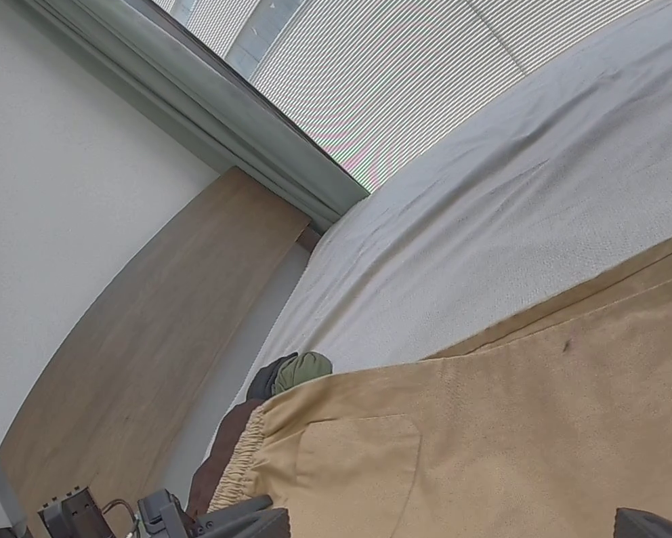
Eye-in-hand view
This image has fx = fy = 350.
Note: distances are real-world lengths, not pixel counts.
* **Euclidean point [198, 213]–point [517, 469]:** 1.317 metres.
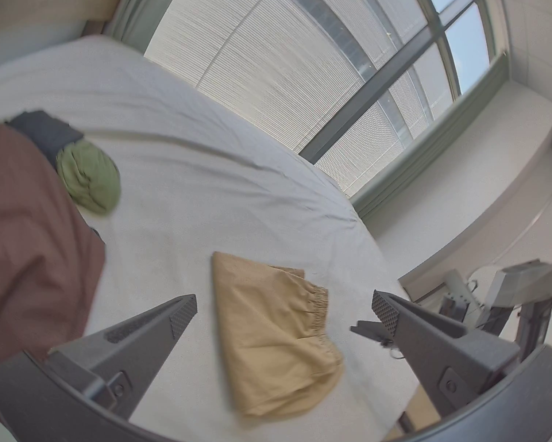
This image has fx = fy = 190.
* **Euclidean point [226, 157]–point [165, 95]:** 0.363 metres.
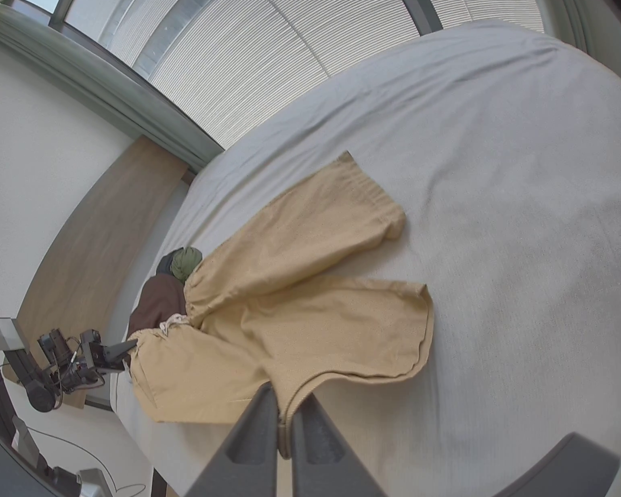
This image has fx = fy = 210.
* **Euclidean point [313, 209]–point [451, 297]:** 0.235 metres.
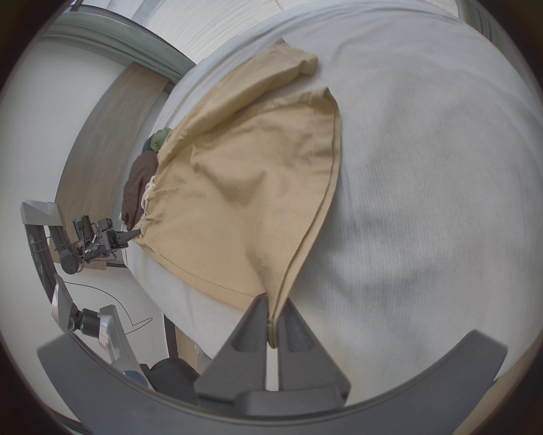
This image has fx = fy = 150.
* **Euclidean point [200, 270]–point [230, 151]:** 0.162 metres.
